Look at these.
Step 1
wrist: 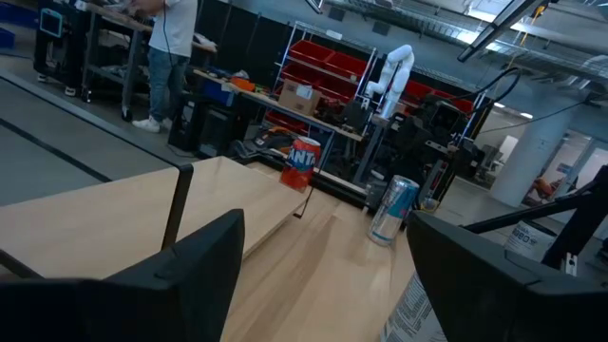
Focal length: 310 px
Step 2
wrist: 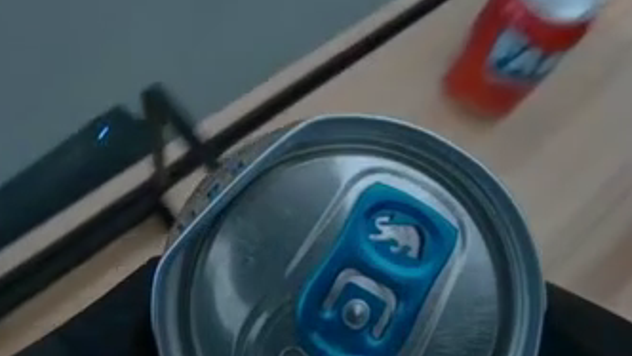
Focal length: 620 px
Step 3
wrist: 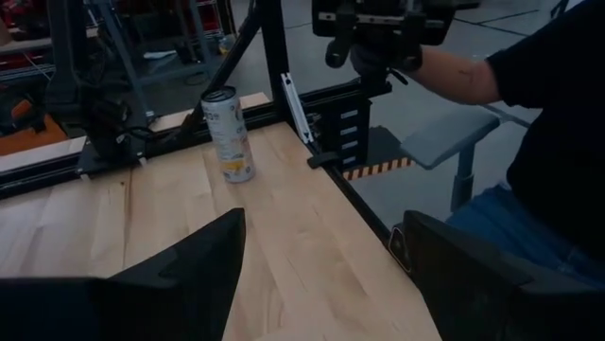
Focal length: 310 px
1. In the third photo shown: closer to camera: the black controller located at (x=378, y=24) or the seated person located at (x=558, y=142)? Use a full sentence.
Comparing the black controller located at (x=378, y=24) and the seated person located at (x=558, y=142), the smaller distance from the camera belongs to the black controller.
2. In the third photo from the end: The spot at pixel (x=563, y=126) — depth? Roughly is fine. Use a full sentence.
The spot at pixel (x=563, y=126) sits 4.2 m from the camera.
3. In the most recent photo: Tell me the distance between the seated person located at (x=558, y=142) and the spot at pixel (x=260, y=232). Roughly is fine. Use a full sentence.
distance from the seated person located at (x=558, y=142) to the spot at pixel (x=260, y=232) is roughly 0.5 m
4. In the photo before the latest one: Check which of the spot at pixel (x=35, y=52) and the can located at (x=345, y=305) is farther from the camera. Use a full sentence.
Checking the spot at pixel (x=35, y=52) against the can located at (x=345, y=305), the farther from the camera turns out to be the spot at pixel (x=35, y=52).
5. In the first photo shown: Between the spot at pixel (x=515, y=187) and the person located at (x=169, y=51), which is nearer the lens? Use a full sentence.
Out of the person located at (x=169, y=51) and the spot at pixel (x=515, y=187), closest to the camera is the person located at (x=169, y=51).
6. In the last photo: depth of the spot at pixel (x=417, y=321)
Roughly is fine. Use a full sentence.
The spot at pixel (x=417, y=321) lies at roughly 0.3 m from the camera.
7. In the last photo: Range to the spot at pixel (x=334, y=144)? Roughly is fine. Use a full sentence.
The spot at pixel (x=334, y=144) lies at roughly 0.8 m from the camera.
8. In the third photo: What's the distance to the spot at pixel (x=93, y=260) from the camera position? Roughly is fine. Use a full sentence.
The camera is separated from the spot at pixel (x=93, y=260) by 0.4 m.
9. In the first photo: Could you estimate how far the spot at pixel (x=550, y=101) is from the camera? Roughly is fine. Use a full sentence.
Looking through the camera, the spot at pixel (x=550, y=101) is about 4.5 m away.
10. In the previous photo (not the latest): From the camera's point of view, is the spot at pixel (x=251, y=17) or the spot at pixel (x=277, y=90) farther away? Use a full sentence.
Checking the spot at pixel (x=277, y=90) against the spot at pixel (x=251, y=17), the farther from the camera turns out to be the spot at pixel (x=251, y=17).
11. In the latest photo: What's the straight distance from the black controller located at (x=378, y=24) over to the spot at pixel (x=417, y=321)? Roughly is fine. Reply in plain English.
Straight-line distance, the black controller located at (x=378, y=24) to the spot at pixel (x=417, y=321): 0.3 m.
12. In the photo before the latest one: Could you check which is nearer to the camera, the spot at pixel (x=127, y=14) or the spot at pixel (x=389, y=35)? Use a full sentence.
Of the spot at pixel (x=127, y=14) and the spot at pixel (x=389, y=35), the lower depth value goes to the spot at pixel (x=389, y=35).
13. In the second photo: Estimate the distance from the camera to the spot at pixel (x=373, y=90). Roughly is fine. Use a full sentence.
The image puts the spot at pixel (x=373, y=90) at a depth of 0.5 m.
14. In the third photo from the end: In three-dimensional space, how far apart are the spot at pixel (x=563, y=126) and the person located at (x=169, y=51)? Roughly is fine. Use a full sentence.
The vector from the spot at pixel (x=563, y=126) to the person located at (x=169, y=51) has a length of 5.1 m.
